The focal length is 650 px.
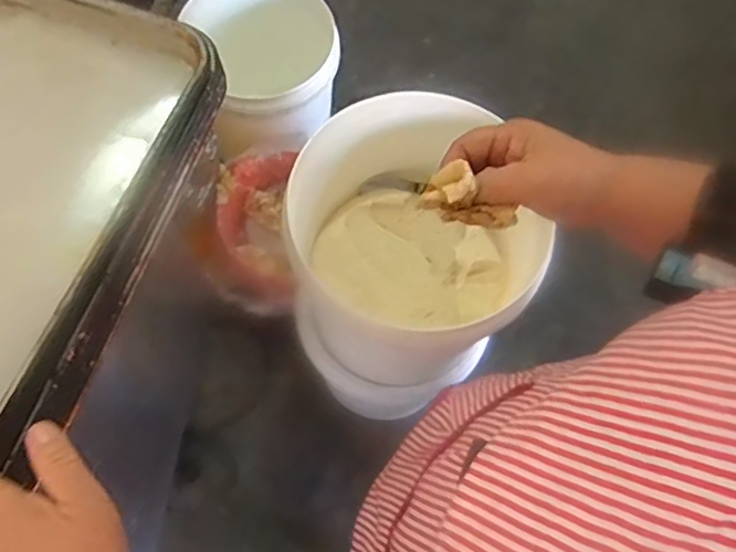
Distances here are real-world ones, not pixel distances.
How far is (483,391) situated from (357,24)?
60.01 inches

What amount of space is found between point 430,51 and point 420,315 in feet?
3.646

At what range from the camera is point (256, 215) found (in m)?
1.252

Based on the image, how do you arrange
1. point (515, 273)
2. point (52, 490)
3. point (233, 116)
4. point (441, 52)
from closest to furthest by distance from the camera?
point (52, 490) < point (515, 273) < point (233, 116) < point (441, 52)

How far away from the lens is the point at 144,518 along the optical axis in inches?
40.82

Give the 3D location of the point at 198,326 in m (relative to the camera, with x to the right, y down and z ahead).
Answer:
(-0.357, 0.106, 1.365)

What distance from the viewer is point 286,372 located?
1275 millimetres

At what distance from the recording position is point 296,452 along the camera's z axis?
127.7cm

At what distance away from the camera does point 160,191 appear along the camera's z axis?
47.7 centimetres

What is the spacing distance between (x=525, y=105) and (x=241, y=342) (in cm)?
106.0

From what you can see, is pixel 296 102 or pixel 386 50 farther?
pixel 386 50

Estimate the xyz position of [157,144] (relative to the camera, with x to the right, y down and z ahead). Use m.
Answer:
(-0.151, -0.095, 0.466)

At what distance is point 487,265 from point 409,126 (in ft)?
0.717

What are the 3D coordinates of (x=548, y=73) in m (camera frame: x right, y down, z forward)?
(0.501, -0.562, 1.798)

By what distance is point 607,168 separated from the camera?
414 mm

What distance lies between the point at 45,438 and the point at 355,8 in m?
1.609

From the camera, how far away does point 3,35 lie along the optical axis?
1.760 feet

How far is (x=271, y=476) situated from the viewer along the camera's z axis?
1.271 metres

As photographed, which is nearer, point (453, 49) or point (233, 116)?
point (233, 116)

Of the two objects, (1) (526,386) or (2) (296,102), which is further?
(2) (296,102)

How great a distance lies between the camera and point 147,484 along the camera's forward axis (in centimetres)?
107.0

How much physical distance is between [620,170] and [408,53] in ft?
4.834

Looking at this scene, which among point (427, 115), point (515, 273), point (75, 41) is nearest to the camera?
point (75, 41)
